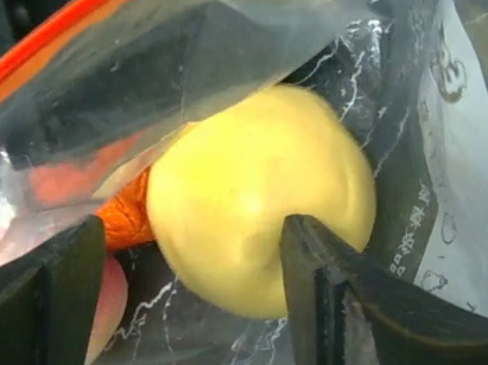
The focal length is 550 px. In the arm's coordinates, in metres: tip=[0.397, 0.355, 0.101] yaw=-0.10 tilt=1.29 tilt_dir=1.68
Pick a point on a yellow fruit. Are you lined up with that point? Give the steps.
Yellow fruit: at (257, 188)
Going straight down, the gripper lands at: (212, 230)
Offset right in the picture ≈ 0.014 m
Offset up in the picture ≈ 0.009 m
Picture right, in the arm's axes = (cos(yaw), sin(yaw)) = (cos(-0.10), sin(-0.10)) = (0.995, -0.100)
Picture up, in the arm's axes = (-sin(yaw), cos(yaw)) = (0.100, 0.995)
Move = offset right × picture right + offset up × picture up = 0.014 × (0.995, -0.100) + 0.009 × (0.100, 0.995) = (0.015, 0.008) m
Goal = tip + move = (0.397, 0.355) + (0.015, 0.008) = (0.412, 0.363) m
Length of the move = √(0.015² + 0.008²) = 0.017 m
Lined up (within 0.02 m)? 0.017 < 0.02, so yes
